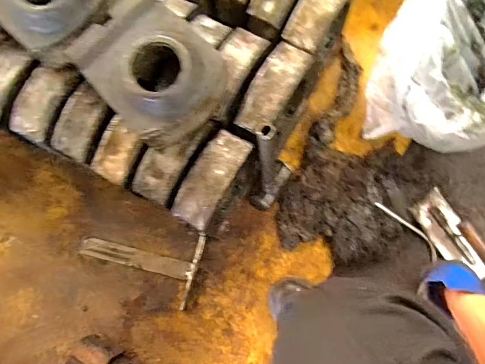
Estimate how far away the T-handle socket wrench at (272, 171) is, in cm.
63.6
